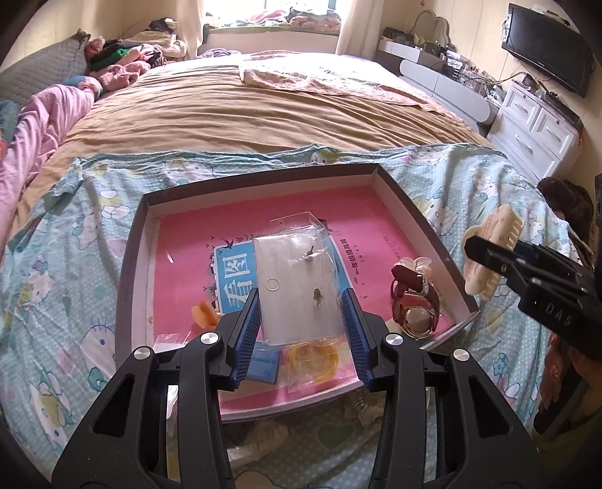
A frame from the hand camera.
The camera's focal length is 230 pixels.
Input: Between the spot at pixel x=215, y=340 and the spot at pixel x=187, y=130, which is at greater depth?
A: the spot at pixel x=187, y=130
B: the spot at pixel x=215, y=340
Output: A: the spot at pixel x=187, y=130
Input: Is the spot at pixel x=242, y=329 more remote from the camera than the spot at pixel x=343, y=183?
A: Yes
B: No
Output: B: No
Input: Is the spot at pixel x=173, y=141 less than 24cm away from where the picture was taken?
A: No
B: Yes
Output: A: No
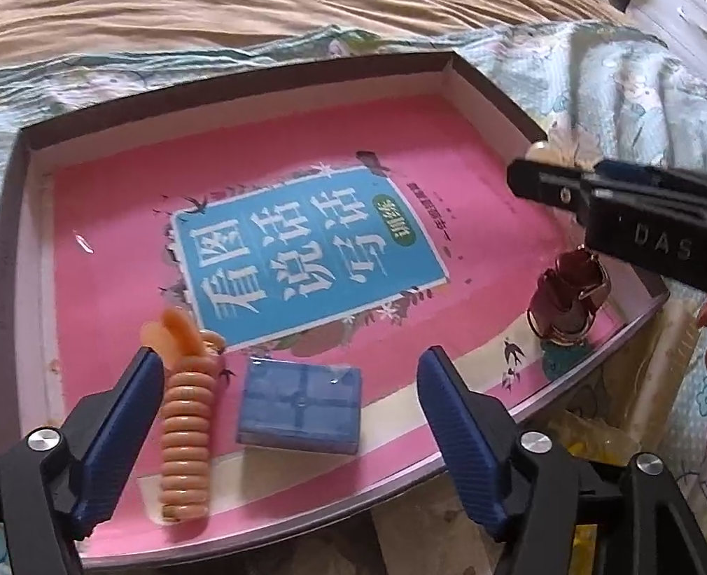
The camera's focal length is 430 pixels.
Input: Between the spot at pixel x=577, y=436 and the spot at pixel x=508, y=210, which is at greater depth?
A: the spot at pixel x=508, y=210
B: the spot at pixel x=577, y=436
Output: A: the spot at pixel x=508, y=210
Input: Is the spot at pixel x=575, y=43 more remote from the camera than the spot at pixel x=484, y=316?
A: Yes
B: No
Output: A: Yes
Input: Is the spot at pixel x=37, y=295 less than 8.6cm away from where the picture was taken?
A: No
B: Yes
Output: A: No
